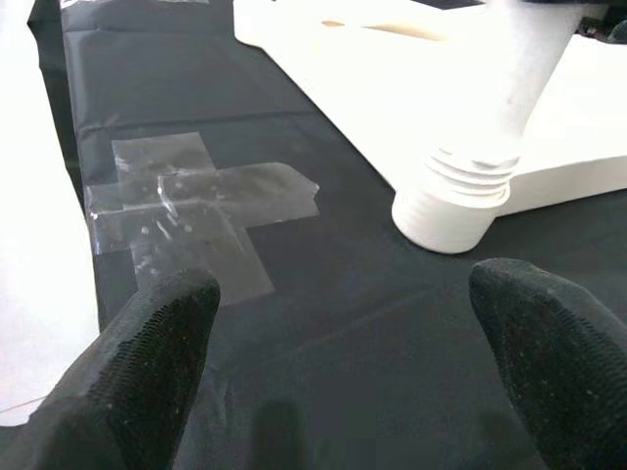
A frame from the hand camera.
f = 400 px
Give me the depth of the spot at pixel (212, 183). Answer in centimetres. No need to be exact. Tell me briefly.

Its depth is about 26 cm.

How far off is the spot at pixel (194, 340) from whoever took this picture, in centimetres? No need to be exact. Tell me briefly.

8 cm from the camera.

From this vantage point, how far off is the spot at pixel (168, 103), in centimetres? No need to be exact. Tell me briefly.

33 cm from the camera.

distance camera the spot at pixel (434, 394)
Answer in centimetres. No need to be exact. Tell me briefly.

It's about 17 cm away.

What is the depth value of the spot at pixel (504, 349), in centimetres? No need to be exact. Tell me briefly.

9 cm from the camera.

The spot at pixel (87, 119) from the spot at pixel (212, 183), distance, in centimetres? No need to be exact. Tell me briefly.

It's about 12 cm.

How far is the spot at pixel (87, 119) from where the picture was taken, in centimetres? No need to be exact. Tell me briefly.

30 cm from the camera.

